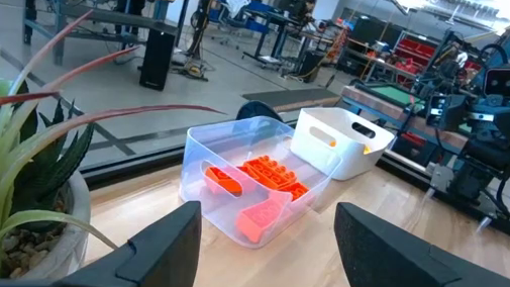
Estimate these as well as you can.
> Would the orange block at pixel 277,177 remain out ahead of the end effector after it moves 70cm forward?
No.
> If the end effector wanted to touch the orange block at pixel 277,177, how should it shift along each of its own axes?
Right: 0.033m; down: 0.119m; forward: 0.320m.
